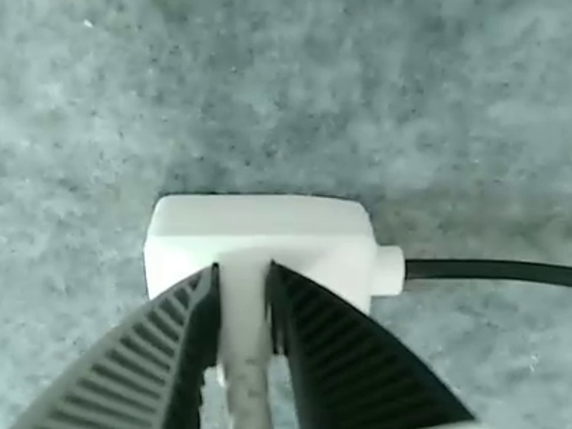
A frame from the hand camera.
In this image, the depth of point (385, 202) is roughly 13 cm.
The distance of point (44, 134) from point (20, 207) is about 2 cm.
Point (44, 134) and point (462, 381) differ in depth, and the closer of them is point (44, 134).
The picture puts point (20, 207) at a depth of 13 cm.
